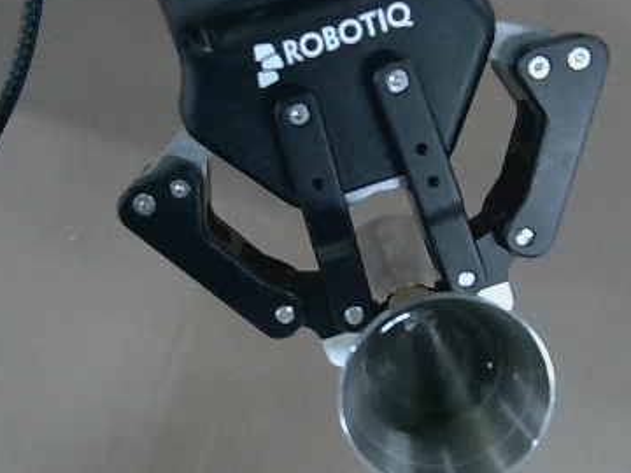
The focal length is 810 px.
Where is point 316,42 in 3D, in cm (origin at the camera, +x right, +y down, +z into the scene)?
(0.0, -4.6, 19.5)

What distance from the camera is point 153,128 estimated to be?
1.246ft

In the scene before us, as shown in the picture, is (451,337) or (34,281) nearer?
(451,337)

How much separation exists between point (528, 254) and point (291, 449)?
7.90 inches

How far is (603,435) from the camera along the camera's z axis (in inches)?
14.92

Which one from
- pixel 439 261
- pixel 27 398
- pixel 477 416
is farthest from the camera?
pixel 27 398

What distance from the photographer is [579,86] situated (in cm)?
19.9

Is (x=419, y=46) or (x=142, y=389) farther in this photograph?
(x=142, y=389)

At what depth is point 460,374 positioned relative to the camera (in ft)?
0.642

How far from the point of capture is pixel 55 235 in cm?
37.7

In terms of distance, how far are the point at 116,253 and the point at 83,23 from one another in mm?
107

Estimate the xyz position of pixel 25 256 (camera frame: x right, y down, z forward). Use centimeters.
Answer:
(-13.4, 0.9, 37.6)

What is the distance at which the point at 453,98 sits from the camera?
0.201 metres

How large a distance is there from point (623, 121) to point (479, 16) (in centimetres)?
21.7

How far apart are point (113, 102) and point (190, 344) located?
0.117m

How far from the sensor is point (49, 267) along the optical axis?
0.376 metres

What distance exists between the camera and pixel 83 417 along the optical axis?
0.373 metres

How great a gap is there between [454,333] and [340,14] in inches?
3.19

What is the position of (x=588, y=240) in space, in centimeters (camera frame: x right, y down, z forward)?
(12.9, 0.2, 38.3)

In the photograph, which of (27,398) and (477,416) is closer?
(477,416)

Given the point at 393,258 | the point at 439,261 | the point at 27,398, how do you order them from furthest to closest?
1. the point at 27,398
2. the point at 393,258
3. the point at 439,261

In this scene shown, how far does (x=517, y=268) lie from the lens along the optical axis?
15.02 inches

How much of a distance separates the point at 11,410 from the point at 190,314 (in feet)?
0.306
